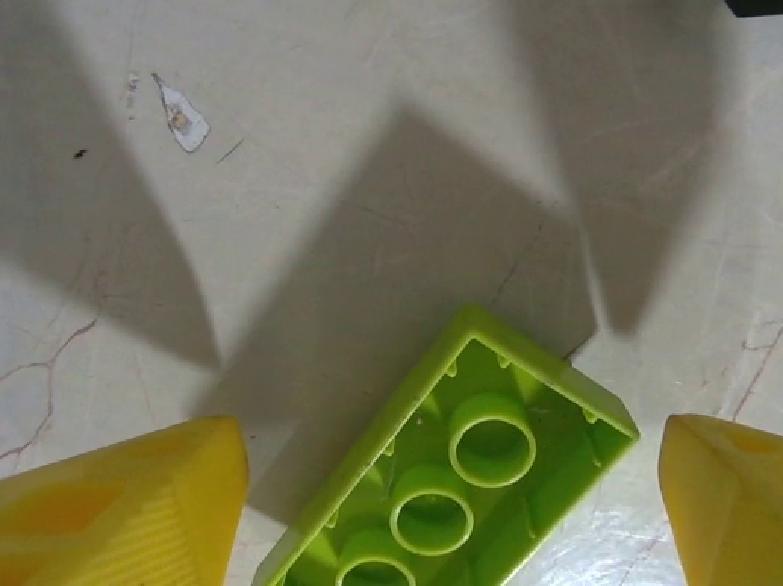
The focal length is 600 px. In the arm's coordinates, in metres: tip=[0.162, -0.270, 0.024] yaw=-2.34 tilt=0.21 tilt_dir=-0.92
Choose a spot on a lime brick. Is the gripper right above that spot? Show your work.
Lime brick: pixel (494, 441)
Where the gripper would land: (452, 449)
Error right in the picture ≈ 0.007 m
Error up in the picture ≈ 0.001 m
Picture right, in the arm's axes = (cos(yaw), sin(yaw)) = (cos(-2.34), sin(-2.34)) = (-0.696, -0.718)
Picture up, in the arm's axes = (-sin(yaw), cos(yaw)) = (0.718, -0.696)
Move = error right × picture right + error up × picture up = 0.007 × (-0.696, -0.718) + 0.001 × (0.718, -0.696) = (-0.004, -0.006) m
Goal = tip + move = (0.162, -0.270) + (-0.004, -0.006) = (0.158, -0.276) m
Length of the move = √((-0.004)² + (-0.006)²) = 0.007 m
Lined up (within 0.02 m)? 0.007 < 0.02, so yes
